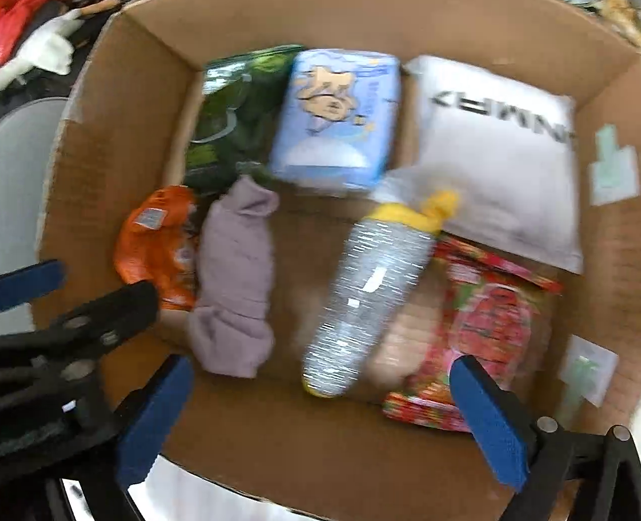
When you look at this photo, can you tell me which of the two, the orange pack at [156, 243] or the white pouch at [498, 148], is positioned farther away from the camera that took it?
the orange pack
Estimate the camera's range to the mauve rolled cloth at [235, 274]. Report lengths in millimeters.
approx. 173 mm
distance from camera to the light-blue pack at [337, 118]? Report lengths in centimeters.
approx. 16.7 cm
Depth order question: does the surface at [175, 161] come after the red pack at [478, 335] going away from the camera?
yes
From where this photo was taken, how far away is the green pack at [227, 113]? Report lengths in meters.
approx. 0.169 m
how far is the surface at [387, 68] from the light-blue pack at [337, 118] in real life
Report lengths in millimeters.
approx. 47 mm
